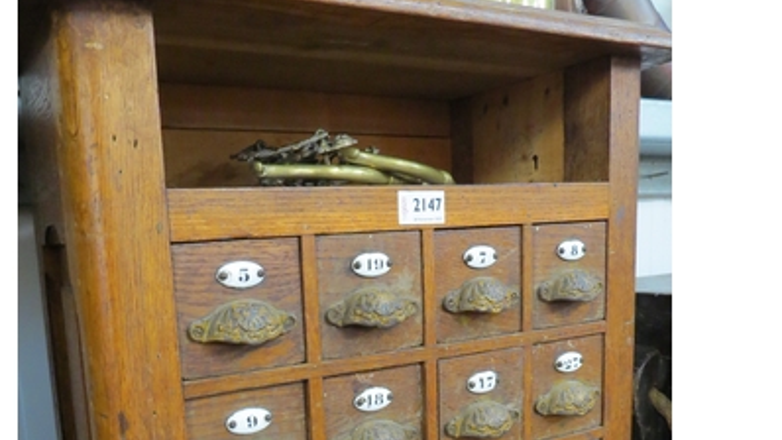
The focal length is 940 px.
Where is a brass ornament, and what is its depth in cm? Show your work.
Position in the image: (242, 323)
Edge pixels: (189, 329), (295, 319)
Span in pixels = √((295 − 189)² + (329 − 319)²) = 106 px
True span ≈ 9.0 cm
Distance from the camera = focal length × true span / span in pixels = 940 × 9.0 / 106 = 79.8 cm
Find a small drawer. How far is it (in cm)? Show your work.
Position in the image: (238, 305)
Edge pixels: (226, 374), (248, 240)
Span in pixels = √((248 − 226)² + (374 − 240)²) = 136 px
True span ≈ 11.5 cm
Distance from the camera = focal length × true span / span in pixels = 940 × 11.5 / 136 = 79.5 cm
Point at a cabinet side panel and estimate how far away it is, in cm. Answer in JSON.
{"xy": [132, 397], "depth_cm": 76.8}
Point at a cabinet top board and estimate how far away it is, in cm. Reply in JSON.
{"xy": [319, 22], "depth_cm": 83.8}
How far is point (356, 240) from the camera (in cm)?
85.6
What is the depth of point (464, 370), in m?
0.941
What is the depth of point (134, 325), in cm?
76.0
